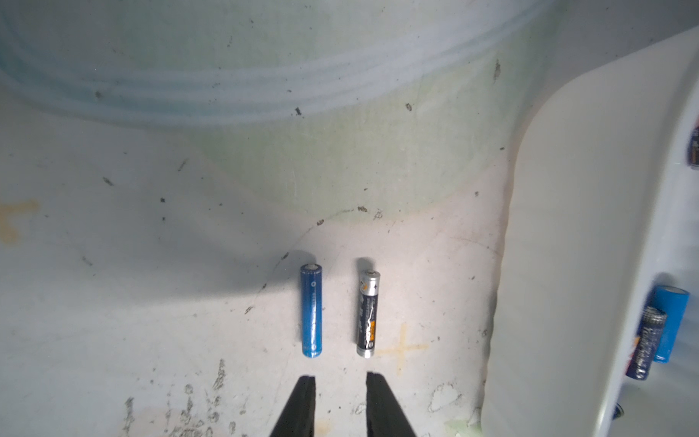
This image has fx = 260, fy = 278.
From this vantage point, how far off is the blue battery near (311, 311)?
Looks like 4.7 inches.
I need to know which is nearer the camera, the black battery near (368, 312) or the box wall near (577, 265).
It's the box wall.
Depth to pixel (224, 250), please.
Depth: 4.5 inches.
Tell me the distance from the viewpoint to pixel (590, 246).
Looks like 3.6 inches.
